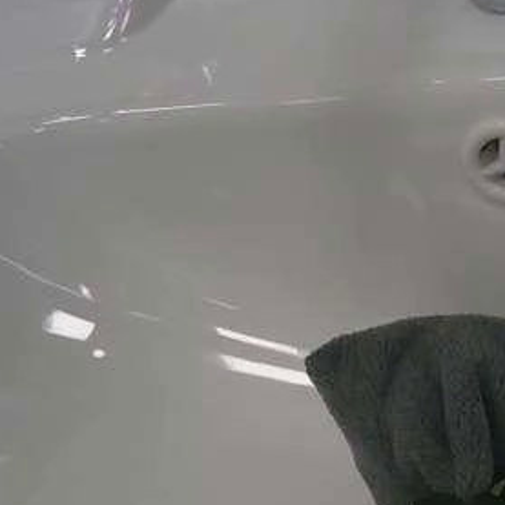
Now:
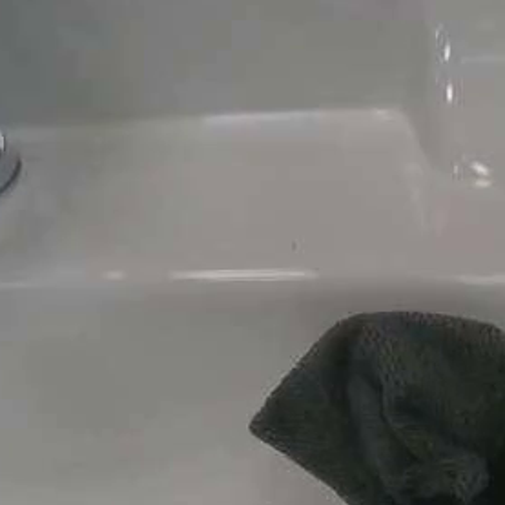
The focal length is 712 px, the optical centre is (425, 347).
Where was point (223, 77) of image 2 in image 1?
out of view
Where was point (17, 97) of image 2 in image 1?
out of view
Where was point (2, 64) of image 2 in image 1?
out of view
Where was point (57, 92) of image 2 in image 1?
out of view
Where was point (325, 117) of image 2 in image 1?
out of view
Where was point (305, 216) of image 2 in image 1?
out of view
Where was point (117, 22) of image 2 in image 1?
out of view
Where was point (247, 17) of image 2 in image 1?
out of view
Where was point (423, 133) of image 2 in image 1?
out of view
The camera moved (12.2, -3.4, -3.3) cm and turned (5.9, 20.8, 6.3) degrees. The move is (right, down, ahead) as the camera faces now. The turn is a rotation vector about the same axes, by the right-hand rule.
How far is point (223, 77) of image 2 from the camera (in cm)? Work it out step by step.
Match in image 1: out of view, so can't triangulate
Estimated depth ≈ 27.5 cm
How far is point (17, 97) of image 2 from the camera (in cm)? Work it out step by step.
Match in image 1: out of view, so can't triangulate
Estimated depth ≈ 27.9 cm
